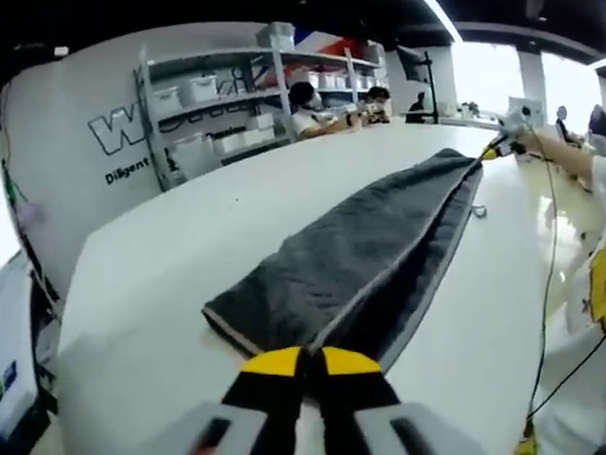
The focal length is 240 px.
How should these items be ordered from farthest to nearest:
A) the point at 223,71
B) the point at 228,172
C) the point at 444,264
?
the point at 223,71, the point at 228,172, the point at 444,264

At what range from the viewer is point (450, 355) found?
0.14m

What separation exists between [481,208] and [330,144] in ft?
2.92

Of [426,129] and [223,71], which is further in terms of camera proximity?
[223,71]

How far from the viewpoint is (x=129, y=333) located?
0.21 m

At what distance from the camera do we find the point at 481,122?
2378 millimetres

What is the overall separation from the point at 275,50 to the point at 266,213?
2.68 m

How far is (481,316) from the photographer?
0.15 metres

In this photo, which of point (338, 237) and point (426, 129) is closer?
point (338, 237)

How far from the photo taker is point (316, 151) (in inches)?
38.57

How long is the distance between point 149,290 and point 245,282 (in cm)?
18.5

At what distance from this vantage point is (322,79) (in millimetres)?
2928

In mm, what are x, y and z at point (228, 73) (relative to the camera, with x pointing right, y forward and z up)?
(-988, 2499, 1999)

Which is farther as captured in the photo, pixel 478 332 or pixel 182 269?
pixel 182 269

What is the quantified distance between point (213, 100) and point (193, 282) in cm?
214.4

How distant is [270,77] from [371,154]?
2.91 m

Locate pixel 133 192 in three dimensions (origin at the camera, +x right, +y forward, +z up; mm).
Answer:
(-1846, 2089, 393)

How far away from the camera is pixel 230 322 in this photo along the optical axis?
190 millimetres

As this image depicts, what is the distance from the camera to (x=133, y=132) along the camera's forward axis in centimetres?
191.7

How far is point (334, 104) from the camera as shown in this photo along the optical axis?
381.6 cm

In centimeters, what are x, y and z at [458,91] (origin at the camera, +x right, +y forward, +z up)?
(368.5, 413.8, 339.4)

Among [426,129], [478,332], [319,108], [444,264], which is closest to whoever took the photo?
[478,332]

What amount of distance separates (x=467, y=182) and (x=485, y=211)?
0.13m
